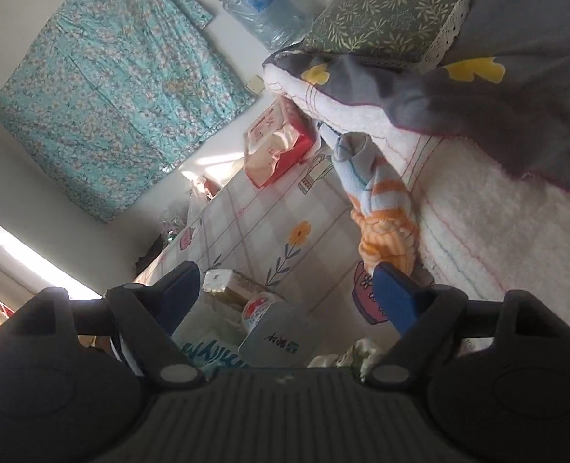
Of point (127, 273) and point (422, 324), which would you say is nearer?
point (422, 324)

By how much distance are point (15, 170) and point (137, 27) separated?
3.587 feet

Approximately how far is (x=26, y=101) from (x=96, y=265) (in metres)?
1.039

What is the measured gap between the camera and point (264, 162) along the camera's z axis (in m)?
0.540

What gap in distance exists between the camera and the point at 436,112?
243 millimetres

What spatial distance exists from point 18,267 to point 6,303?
0.687 feet

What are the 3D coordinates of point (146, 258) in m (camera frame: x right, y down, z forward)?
(-0.818, 0.177, 2.052)

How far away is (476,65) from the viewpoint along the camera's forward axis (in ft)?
0.866

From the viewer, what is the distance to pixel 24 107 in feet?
5.286

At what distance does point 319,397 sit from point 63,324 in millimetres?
57

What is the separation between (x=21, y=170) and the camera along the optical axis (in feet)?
5.640

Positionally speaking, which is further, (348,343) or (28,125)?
(28,125)

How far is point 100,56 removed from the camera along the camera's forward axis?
1.577 m

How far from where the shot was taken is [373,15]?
0.406 meters

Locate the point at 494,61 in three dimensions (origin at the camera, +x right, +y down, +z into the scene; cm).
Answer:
(18.4, -14.1, 25.2)

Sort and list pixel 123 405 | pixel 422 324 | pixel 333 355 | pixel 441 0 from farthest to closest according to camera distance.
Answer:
pixel 441 0 → pixel 333 355 → pixel 422 324 → pixel 123 405

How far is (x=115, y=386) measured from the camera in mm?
55

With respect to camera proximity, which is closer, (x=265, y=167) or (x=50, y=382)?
(x=50, y=382)

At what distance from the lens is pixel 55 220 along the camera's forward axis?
1745 millimetres

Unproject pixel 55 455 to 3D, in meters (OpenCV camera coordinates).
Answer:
(-0.033, 0.034, 0.037)

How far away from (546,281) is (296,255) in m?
0.291

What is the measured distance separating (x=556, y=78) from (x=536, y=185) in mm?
108

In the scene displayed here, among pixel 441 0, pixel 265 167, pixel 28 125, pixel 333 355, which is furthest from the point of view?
pixel 28 125
